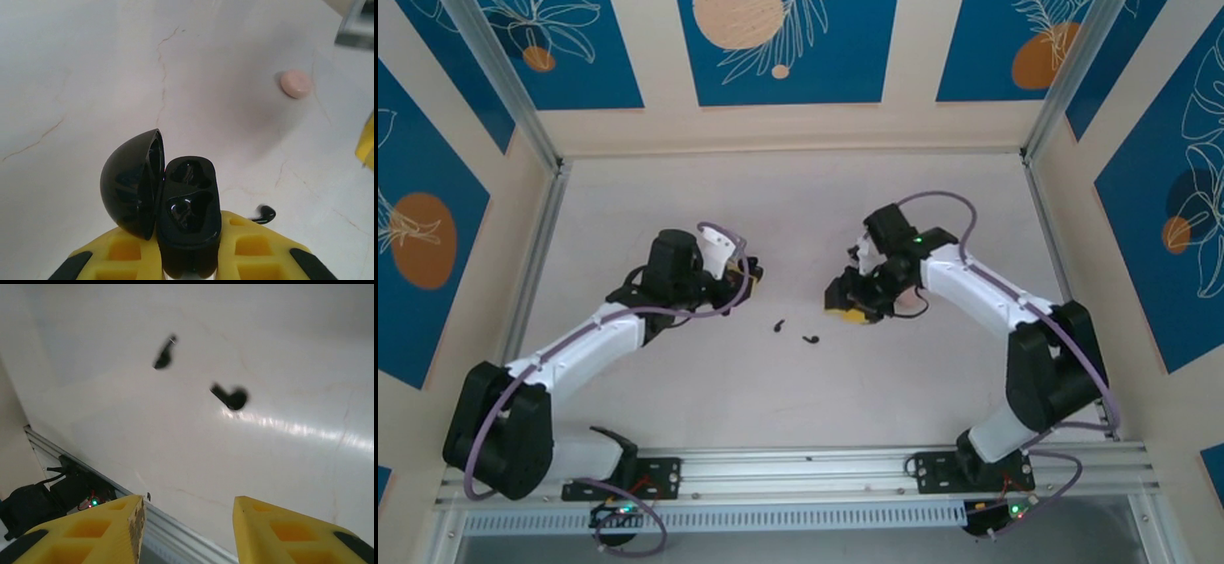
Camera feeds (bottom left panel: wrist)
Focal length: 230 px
Next target the black earbuds located at (x=164, y=353): what gripper-frame move gets the fingertips there?
Options: 2 centimeters to the right, 4 centimeters up, 14 centimeters forward | 2 centimeters to the right, 4 centimeters down, 14 centimeters forward | 2 centimeters to the left, 4 centimeters down, 14 centimeters forward | 2 centimeters to the left, 4 centimeters up, 14 centimeters forward
Answer: 2 centimeters to the left, 4 centimeters up, 14 centimeters forward
